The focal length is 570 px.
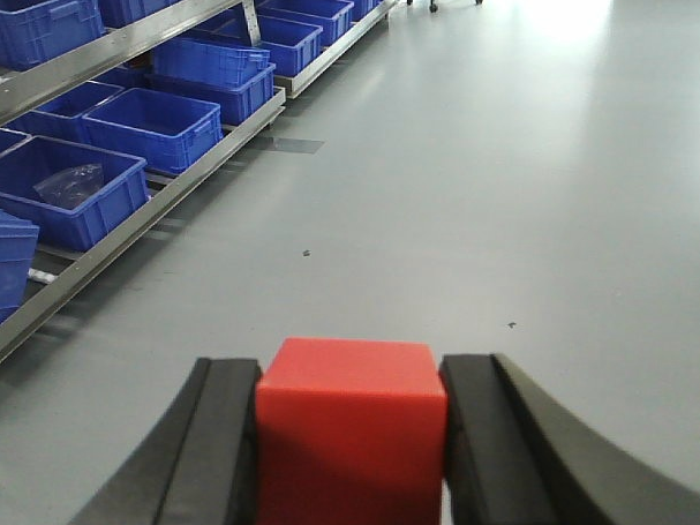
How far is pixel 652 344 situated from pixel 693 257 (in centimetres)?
38.9

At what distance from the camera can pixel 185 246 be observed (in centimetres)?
205.7

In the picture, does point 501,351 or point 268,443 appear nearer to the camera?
point 268,443

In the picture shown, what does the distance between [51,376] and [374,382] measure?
175.6cm

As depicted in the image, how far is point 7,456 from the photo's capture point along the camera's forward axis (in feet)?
4.670

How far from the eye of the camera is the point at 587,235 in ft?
5.844

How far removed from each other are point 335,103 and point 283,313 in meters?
1.590

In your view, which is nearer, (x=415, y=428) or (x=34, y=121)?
(x=415, y=428)

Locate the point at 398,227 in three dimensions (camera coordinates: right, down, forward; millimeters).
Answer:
(168, -120, 1967)

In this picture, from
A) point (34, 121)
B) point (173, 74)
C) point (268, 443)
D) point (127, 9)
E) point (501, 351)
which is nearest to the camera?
point (268, 443)

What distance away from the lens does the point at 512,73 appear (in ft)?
9.550

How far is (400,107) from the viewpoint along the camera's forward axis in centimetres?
276.9

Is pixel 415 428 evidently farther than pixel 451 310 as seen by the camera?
No

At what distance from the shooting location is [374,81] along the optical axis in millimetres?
3119

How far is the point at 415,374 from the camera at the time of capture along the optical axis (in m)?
0.108

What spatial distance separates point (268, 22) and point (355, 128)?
2.641 ft

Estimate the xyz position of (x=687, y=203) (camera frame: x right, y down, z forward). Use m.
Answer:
(1.082, -0.190, 1.840)

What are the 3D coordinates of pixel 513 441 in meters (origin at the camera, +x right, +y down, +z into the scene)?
(0.026, 0.028, 0.092)

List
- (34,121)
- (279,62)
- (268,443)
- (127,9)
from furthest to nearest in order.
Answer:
(279,62) → (34,121) → (127,9) → (268,443)

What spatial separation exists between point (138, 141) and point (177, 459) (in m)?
2.087

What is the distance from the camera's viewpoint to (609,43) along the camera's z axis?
3.055 meters

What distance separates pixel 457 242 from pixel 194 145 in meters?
0.996

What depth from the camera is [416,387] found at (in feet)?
0.337
